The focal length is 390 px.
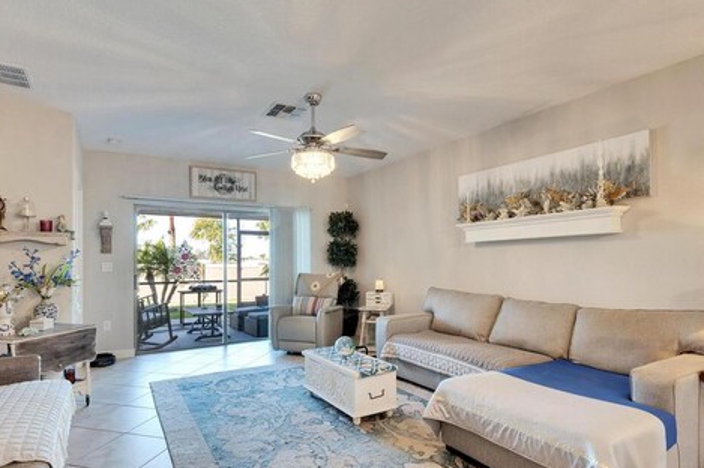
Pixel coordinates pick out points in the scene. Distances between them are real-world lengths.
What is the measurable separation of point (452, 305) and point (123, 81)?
3.68m

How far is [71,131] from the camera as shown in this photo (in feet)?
11.5

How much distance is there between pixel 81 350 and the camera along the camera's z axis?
3.02 meters

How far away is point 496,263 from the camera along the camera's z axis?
4.31 meters

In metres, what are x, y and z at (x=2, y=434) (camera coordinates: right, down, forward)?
(-1.47, 0.84, 1.48)

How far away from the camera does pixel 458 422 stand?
92.4 inches

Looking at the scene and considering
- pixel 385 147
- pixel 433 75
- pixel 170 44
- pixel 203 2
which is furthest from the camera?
pixel 385 147

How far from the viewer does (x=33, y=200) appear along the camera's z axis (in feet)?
10.9

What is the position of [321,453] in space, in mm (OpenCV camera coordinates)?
(-203, 1441, 2452)

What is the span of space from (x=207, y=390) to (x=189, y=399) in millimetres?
254

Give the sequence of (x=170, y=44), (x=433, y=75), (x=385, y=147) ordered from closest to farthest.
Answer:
1. (x=170, y=44)
2. (x=433, y=75)
3. (x=385, y=147)

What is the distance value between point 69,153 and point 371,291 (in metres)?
4.08

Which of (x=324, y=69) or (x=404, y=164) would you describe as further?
(x=404, y=164)

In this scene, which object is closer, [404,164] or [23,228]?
[23,228]

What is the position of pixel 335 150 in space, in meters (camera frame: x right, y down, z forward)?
(-0.15, -0.66, 3.17)

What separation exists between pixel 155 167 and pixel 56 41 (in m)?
2.88

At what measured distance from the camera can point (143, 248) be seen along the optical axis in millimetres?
5153

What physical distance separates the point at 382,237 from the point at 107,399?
157 inches

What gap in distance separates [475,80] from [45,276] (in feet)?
12.7

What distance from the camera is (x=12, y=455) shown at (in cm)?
136

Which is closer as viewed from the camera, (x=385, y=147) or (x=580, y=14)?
(x=580, y=14)

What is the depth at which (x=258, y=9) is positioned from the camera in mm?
2186

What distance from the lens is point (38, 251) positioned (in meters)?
3.32
